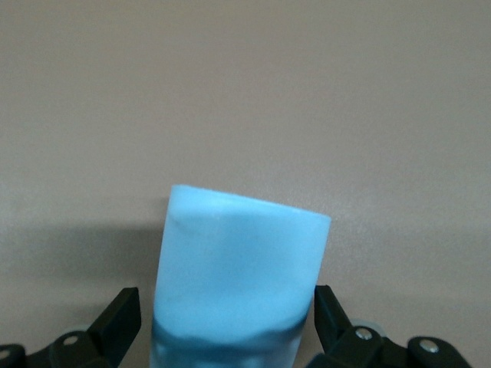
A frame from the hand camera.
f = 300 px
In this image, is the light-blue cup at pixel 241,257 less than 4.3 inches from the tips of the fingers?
Yep.
